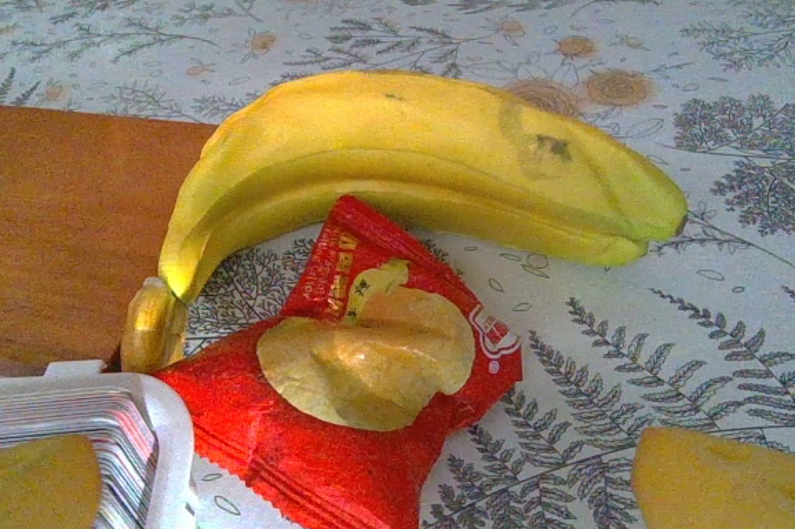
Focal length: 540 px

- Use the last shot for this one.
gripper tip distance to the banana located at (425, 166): 10 cm
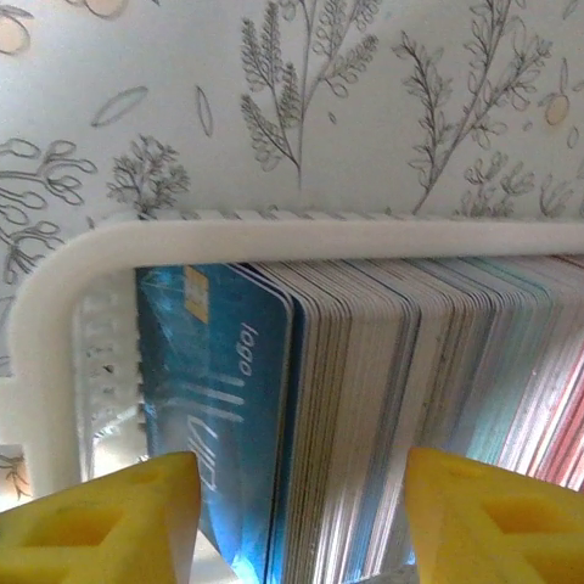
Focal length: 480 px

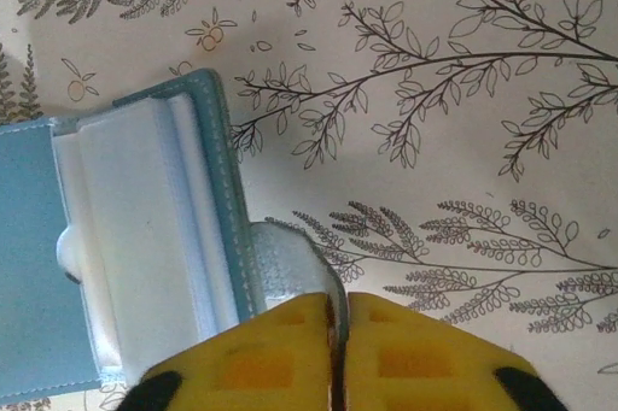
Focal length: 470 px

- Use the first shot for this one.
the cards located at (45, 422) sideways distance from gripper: left by 7 cm
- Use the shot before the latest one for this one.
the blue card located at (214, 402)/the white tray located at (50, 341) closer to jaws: the blue card
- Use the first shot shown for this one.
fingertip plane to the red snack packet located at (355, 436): 3 cm
